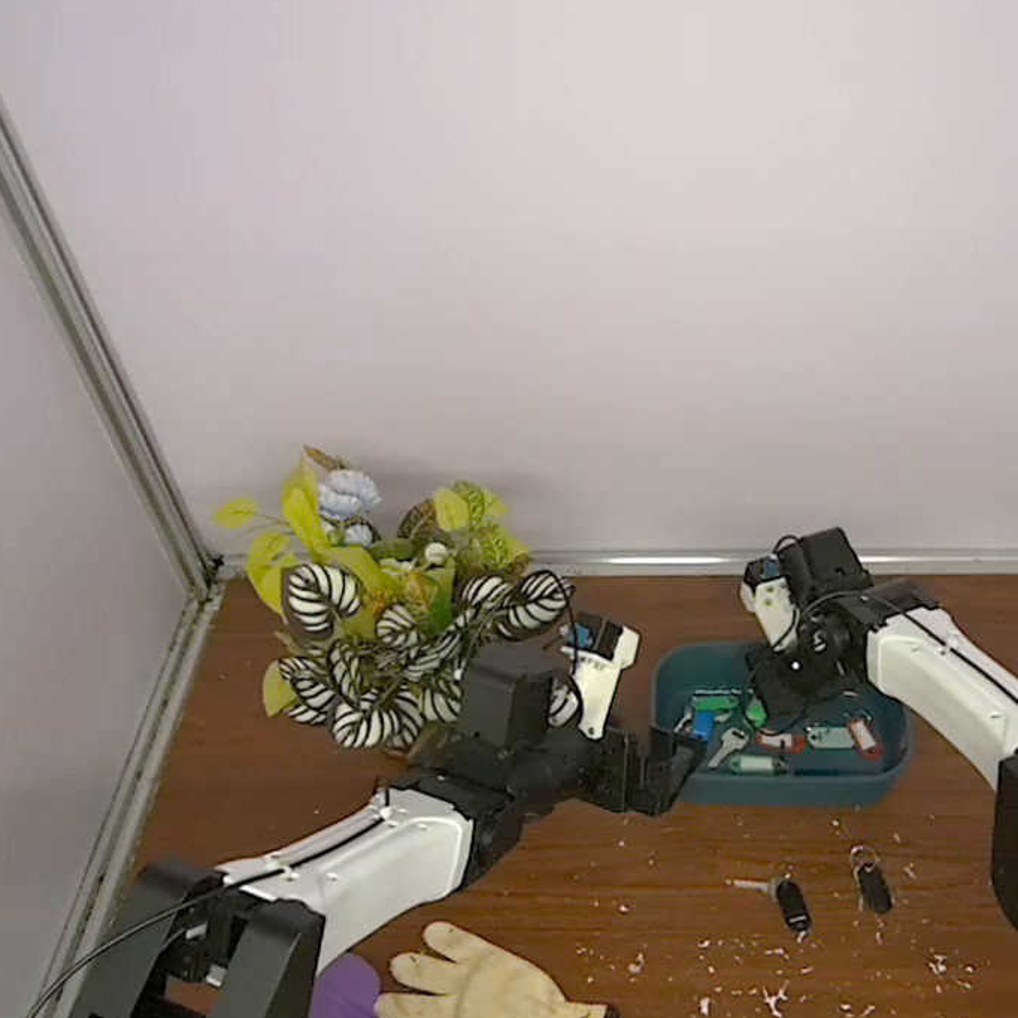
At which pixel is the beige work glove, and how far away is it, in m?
(466, 1006), 0.900 m
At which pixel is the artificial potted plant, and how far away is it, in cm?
(396, 627), 87.4 cm
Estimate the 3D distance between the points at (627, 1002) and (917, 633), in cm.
39.5
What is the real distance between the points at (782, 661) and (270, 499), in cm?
47.8
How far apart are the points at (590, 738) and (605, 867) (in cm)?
21.0
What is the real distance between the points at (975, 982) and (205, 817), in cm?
73.6
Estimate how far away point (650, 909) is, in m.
0.97
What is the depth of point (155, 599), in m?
1.23
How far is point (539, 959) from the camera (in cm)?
93.9
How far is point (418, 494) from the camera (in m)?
0.97
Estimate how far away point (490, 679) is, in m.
0.72
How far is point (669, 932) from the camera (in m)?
0.95
